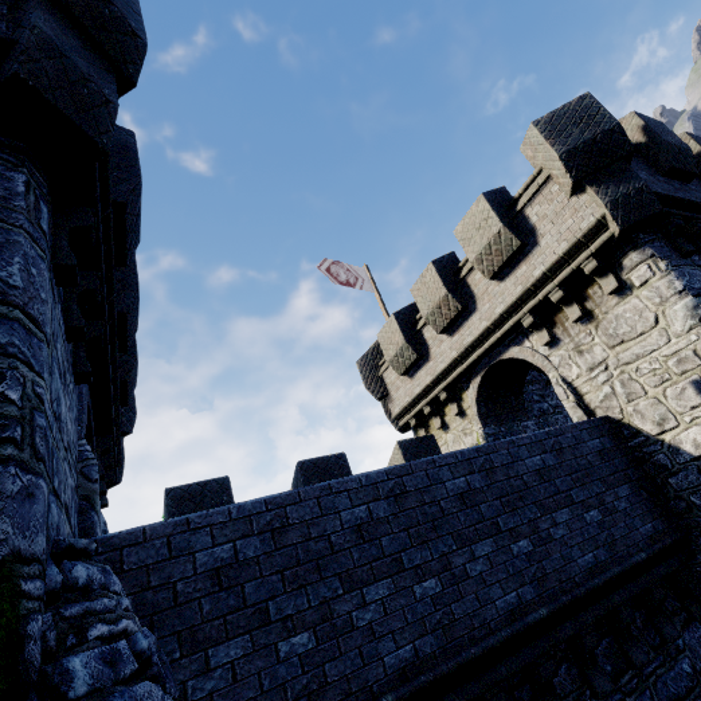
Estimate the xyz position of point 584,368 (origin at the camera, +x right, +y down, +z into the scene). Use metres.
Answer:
(5.45, 0.41, 9.85)

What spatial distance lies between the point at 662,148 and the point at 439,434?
32.2ft

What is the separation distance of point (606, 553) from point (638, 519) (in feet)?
4.37

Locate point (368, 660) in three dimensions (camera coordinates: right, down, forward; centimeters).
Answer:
(22, 362, 505)

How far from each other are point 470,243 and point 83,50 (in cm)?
922

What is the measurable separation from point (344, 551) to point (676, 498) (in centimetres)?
707

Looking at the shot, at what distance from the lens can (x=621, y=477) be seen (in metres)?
8.44

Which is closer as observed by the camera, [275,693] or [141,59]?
[275,693]

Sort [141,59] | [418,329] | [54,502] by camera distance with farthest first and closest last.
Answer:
[418,329] > [141,59] > [54,502]

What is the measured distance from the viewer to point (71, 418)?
16.6 feet

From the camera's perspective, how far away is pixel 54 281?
13.9 ft

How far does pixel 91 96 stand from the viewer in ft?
13.6

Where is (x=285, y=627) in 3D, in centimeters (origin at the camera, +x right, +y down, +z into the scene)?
(-73, 315, 493)

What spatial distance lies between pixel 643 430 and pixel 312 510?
7296 mm

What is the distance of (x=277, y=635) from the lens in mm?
4853

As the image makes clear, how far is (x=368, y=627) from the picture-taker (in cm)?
524

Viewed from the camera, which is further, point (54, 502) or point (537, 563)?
point (537, 563)

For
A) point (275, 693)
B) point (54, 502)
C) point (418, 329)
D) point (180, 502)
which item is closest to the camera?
point (54, 502)

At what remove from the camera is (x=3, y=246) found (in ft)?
10.7

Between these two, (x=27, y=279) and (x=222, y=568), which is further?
(x=222, y=568)

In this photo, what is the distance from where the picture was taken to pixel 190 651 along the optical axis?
4.49 metres

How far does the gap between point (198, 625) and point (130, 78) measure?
19.9 feet

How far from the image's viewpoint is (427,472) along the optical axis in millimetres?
6805
